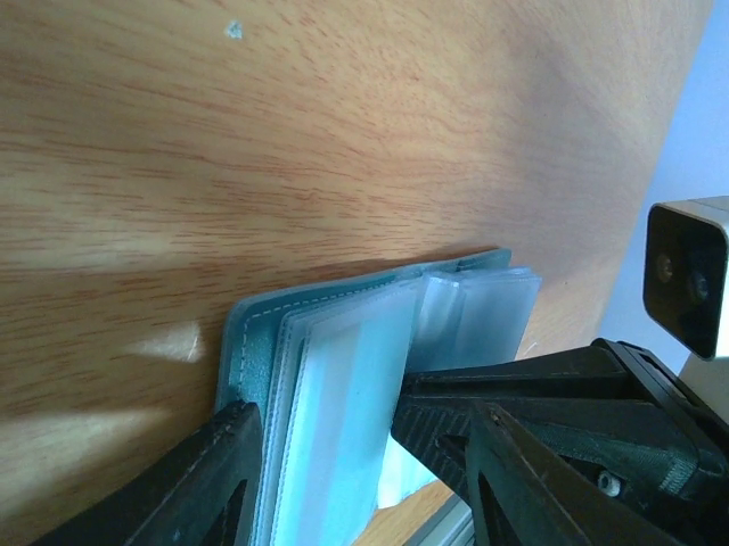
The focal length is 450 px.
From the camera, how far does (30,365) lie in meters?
0.065

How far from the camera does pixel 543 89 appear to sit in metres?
0.191

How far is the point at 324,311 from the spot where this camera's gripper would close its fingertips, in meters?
0.027

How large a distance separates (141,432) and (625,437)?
12.0 cm

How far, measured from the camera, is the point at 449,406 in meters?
0.138

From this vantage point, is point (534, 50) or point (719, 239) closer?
point (719, 239)

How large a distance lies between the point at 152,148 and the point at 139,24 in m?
0.017

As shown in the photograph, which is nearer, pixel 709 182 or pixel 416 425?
pixel 416 425

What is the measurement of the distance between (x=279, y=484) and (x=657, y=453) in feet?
0.321

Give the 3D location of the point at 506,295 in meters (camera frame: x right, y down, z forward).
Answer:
(0.055, 0.010, 0.170)

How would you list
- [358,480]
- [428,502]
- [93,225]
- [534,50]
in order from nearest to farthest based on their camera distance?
[93,225] → [358,480] → [534,50] → [428,502]

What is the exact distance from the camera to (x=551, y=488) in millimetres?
62

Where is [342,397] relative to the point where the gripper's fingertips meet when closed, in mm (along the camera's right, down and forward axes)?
(-5, -1, 19)

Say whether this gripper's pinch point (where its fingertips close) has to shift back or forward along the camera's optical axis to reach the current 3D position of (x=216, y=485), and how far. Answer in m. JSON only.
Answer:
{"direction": "back", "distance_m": 0.018}

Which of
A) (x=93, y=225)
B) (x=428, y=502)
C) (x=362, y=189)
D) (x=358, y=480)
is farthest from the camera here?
(x=428, y=502)

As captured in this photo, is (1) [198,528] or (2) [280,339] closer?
(1) [198,528]

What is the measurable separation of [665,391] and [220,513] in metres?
0.143

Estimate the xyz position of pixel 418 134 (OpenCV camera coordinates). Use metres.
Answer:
(0.016, -0.038, 0.127)

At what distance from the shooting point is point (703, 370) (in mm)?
154

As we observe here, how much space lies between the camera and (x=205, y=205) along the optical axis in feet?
0.264

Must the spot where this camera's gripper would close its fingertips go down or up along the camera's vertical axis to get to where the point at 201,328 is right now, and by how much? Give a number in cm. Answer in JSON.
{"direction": "up", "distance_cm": 2.2}

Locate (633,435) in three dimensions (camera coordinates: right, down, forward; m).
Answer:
(0.074, 0.045, 0.120)

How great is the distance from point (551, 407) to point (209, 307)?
4.08 inches

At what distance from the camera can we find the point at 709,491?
11.7 cm

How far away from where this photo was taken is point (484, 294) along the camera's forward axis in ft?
0.525

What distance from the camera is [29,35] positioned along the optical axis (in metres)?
0.054

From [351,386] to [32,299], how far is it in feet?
0.245
